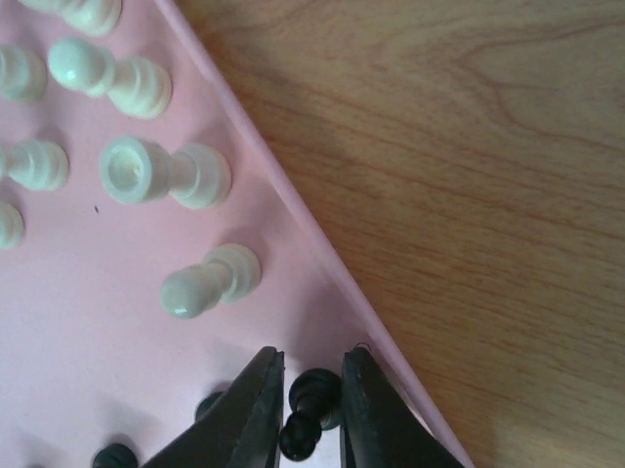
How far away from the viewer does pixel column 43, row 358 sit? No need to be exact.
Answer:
0.13 m.
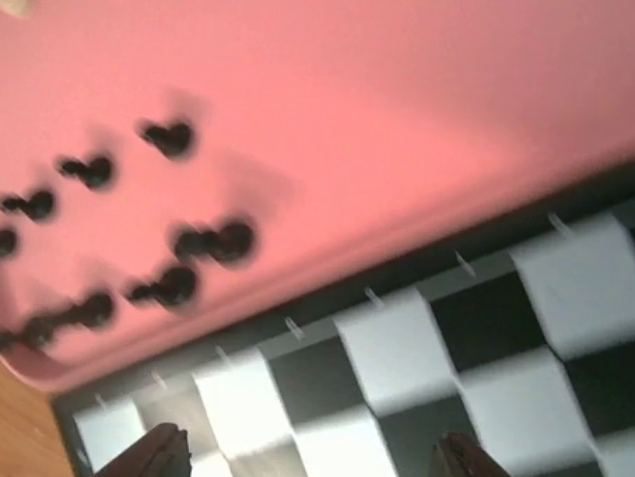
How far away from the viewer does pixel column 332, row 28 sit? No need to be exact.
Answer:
0.21 m.
